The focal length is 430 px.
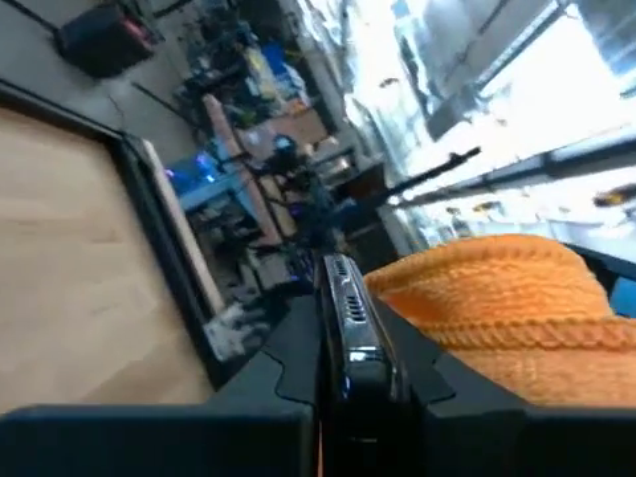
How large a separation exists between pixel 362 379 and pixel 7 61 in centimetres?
233.7

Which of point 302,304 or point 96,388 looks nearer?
point 302,304

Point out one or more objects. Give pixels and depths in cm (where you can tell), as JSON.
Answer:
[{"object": "cloth", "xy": [516, 318]}, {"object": "phone", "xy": [347, 325], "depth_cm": 8.1}]

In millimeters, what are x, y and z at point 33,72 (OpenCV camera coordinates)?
(-1352, -791, 1952)

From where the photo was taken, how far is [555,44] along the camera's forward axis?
2.995m

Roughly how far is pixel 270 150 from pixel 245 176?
11.18 inches

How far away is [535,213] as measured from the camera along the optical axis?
450.6 cm

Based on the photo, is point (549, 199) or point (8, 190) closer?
point (8, 190)

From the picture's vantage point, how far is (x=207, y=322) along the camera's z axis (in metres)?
0.574

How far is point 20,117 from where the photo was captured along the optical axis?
0.413m

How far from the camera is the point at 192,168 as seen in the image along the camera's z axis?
2.355 metres

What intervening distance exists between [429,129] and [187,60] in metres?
2.706

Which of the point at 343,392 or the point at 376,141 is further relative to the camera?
the point at 376,141

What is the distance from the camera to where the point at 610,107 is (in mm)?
2568

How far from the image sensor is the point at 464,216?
4.979 meters

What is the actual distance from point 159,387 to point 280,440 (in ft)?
1.497

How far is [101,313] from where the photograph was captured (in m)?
0.400

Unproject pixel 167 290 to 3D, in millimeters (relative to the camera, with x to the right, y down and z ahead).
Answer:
(-198, 69, 551)
